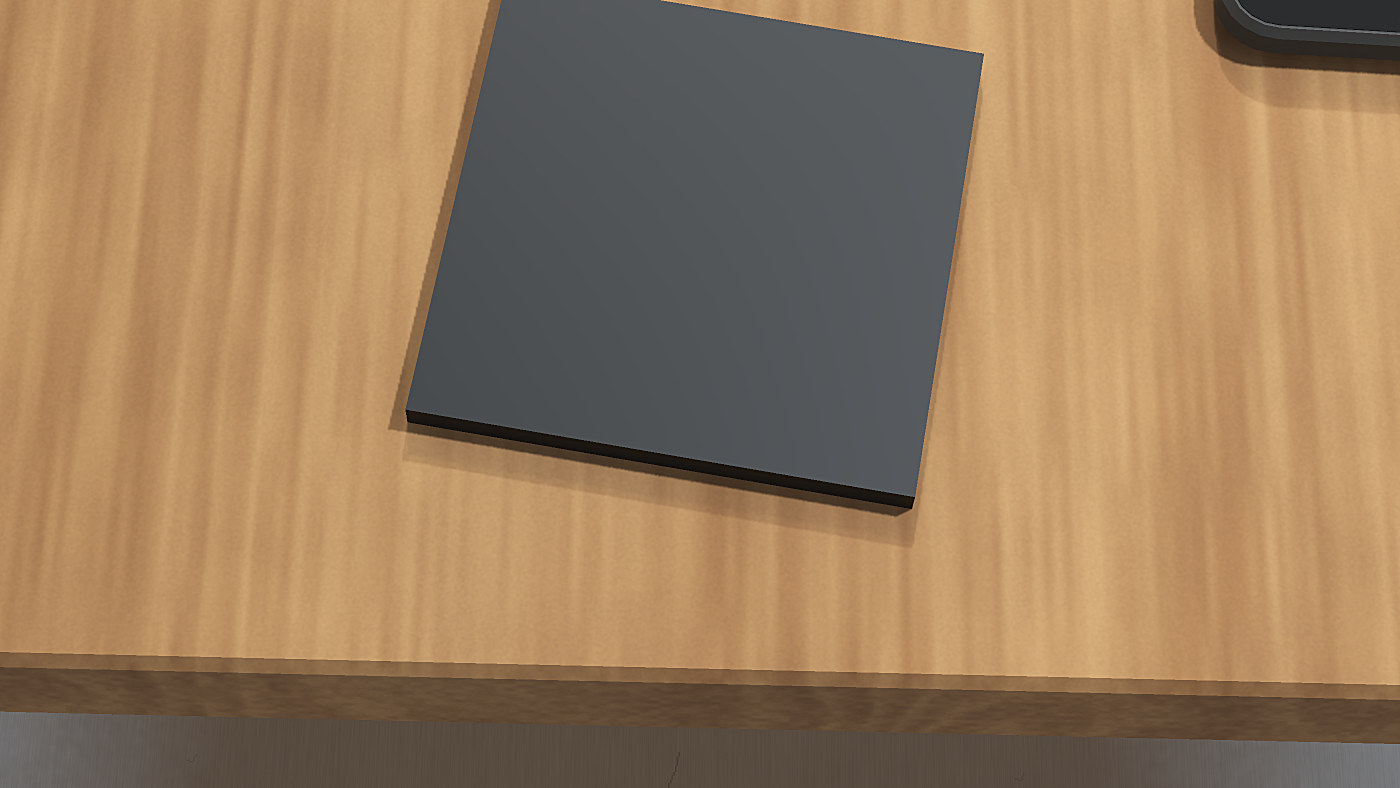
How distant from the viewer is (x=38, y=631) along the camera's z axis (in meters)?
0.493

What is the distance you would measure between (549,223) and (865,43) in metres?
0.068

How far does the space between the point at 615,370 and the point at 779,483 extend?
0.034 metres

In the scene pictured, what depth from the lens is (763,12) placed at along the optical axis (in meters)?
0.545

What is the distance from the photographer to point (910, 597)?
1.640 ft

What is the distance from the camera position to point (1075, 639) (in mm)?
498

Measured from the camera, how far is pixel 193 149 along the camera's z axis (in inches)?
20.88

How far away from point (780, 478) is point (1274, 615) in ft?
0.284

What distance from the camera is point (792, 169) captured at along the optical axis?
0.526m

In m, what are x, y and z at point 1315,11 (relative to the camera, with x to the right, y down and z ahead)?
(0.112, -0.070, 0.538)

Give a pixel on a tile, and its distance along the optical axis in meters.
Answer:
(702, 244), 0.519 meters

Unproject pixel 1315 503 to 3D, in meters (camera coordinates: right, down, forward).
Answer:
(0.106, 0.019, 0.509)

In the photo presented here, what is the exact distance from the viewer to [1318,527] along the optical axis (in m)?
0.507

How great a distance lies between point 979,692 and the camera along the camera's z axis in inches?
19.56

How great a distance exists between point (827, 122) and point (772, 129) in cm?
1.0
